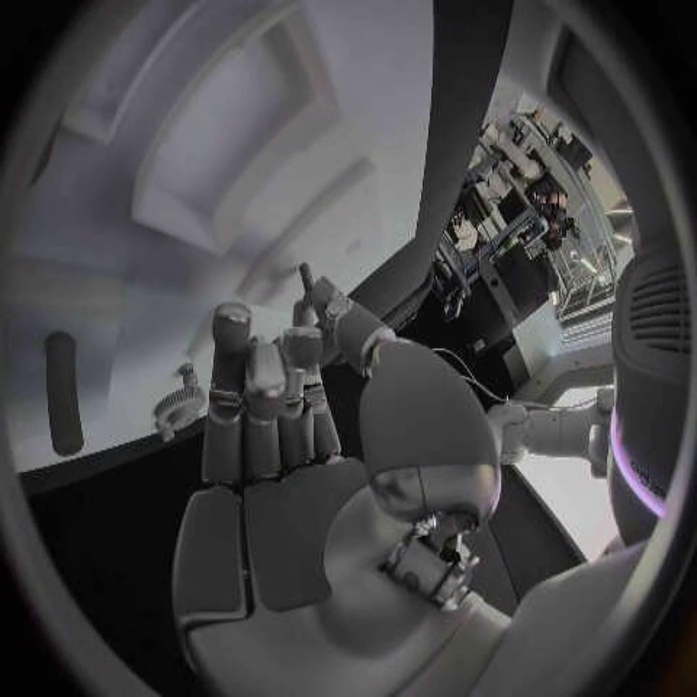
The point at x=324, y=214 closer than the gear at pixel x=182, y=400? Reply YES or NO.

YES

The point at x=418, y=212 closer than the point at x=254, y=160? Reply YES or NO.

NO

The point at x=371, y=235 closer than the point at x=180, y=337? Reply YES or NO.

NO

